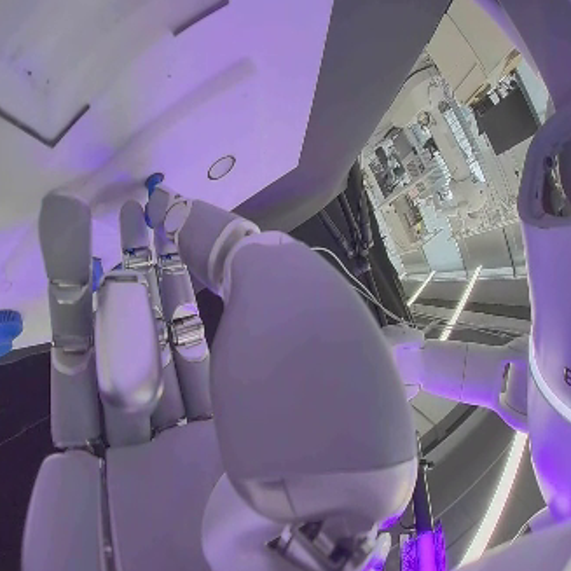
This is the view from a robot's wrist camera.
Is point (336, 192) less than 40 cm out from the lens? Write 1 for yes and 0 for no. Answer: 0
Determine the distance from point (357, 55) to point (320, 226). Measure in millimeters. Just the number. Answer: 590
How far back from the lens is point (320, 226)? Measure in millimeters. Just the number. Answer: 730
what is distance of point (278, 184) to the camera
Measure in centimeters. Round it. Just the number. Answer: 28
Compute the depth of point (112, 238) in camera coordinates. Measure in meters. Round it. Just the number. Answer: 0.14
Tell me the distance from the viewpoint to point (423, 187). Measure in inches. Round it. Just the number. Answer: 127
